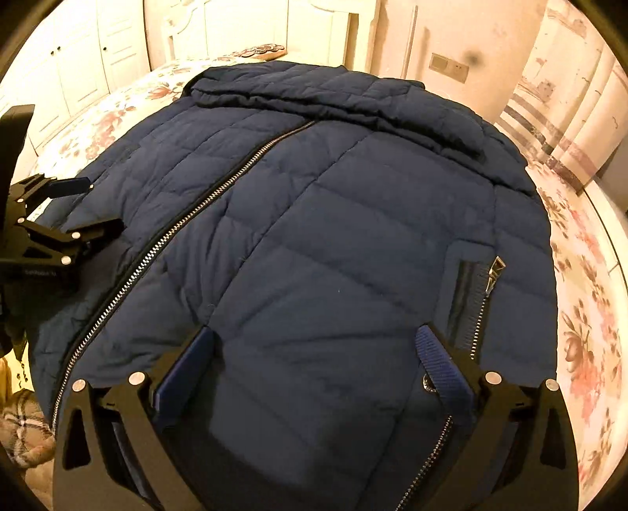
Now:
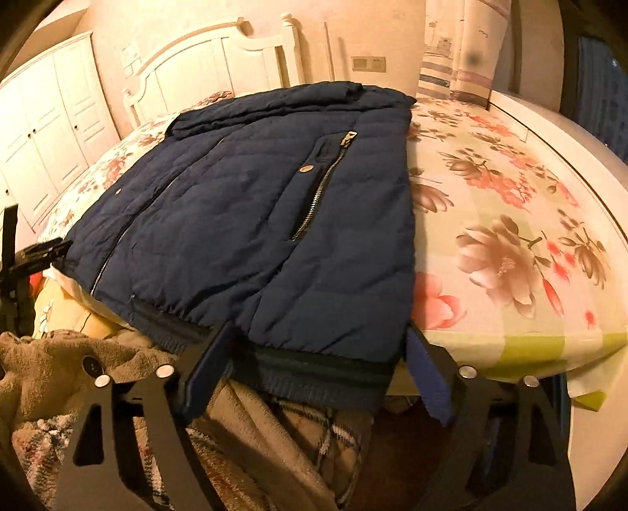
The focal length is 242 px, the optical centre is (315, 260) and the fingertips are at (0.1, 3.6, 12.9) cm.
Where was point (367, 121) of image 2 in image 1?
[512, 231]
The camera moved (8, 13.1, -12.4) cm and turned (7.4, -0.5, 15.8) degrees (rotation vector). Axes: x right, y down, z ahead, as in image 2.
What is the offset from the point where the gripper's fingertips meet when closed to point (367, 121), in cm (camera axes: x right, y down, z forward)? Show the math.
In image 1: (512, 231)
Lens distortion: too large to triangulate
Depth by eye ≈ 27.2 cm
Right of the camera ≈ 6.7 cm
Down from the camera ≈ -17.9 cm
Offset = (right, down, depth) - fingertips = (6.7, -17.9, 27.2) - (0.1, 3.6, 12.9) = (6.6, -21.5, 14.3) cm
Is that point where the fingertips would close? no
